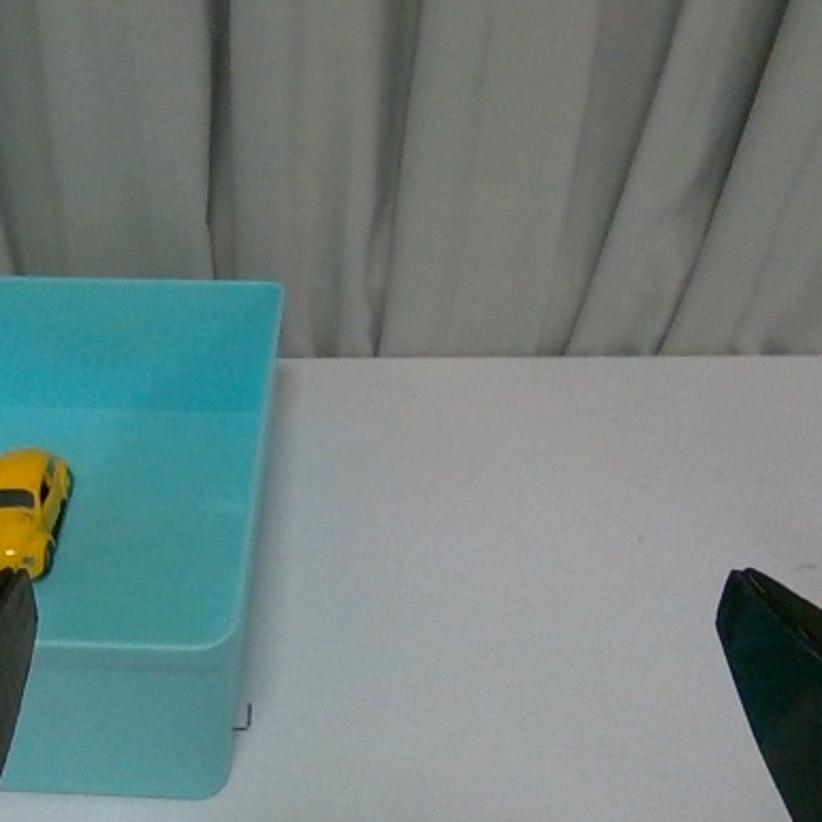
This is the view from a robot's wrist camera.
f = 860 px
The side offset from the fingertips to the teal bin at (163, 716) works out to 5.5 cm left.
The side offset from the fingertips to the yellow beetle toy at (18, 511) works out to 14.9 cm left.
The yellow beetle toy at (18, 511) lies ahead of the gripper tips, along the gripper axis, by 27.8 cm.
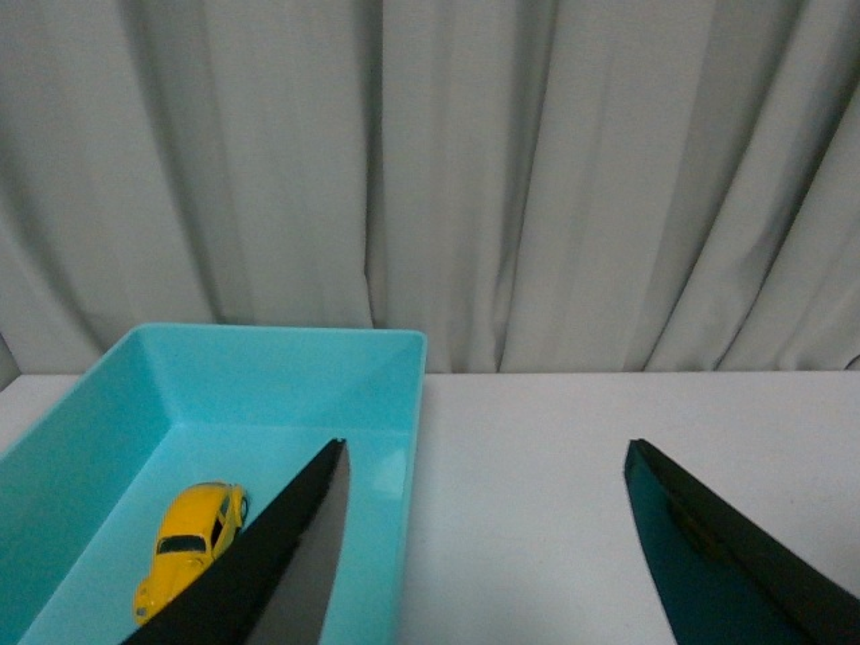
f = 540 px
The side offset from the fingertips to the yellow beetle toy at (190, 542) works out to 15.6 cm left.
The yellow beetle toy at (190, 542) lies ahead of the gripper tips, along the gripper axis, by 14.1 cm.
